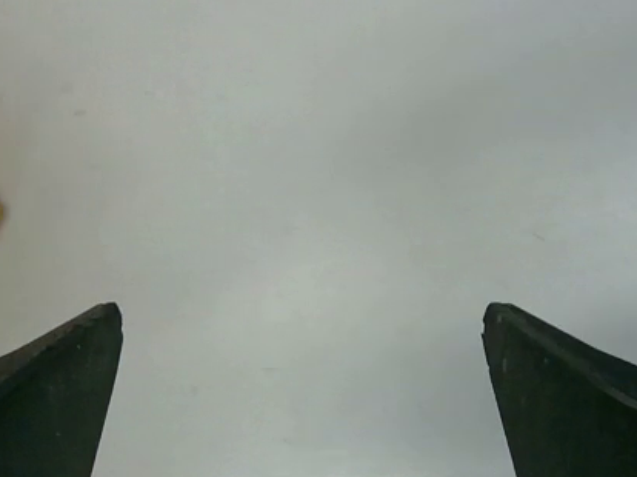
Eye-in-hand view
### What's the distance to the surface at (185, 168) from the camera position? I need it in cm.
around 41.5 cm

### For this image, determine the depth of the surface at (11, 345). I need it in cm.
around 49.2 cm

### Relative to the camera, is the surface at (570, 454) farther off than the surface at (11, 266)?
no

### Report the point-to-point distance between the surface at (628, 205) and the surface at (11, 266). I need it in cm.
around 45.4 cm

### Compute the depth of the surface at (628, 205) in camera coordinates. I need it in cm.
around 29.2 cm

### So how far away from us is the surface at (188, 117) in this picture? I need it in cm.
around 41.6 cm

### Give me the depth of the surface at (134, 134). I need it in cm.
around 43.8 cm

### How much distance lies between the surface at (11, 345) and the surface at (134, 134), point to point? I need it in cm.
around 20.9 cm

